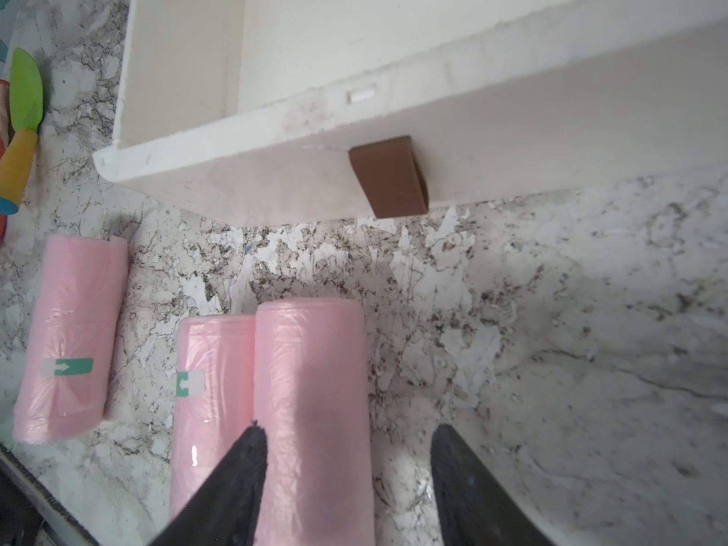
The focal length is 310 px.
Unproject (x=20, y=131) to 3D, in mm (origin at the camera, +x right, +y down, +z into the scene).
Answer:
(-380, -146, 306)

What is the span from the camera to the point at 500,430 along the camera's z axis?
0.430ft

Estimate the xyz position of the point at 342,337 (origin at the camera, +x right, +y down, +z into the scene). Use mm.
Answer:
(-9, 23, 119)

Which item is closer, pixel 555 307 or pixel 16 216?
pixel 555 307

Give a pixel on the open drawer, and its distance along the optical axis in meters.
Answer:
(231, 146), 0.099 meters

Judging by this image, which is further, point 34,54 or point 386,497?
point 34,54

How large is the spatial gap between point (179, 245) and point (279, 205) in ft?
0.379

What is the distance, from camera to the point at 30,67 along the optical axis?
1.050 feet

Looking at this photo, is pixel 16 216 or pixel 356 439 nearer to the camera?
pixel 356 439

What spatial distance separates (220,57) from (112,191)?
0.523 ft

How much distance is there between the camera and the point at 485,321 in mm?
138

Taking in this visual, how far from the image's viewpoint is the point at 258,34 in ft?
0.660

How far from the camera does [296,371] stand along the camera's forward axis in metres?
0.116

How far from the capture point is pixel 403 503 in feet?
0.460

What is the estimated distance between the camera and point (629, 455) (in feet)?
0.383

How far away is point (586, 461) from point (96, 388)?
0.286 meters

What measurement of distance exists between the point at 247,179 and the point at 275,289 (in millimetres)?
75

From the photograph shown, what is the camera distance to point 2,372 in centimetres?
28.6
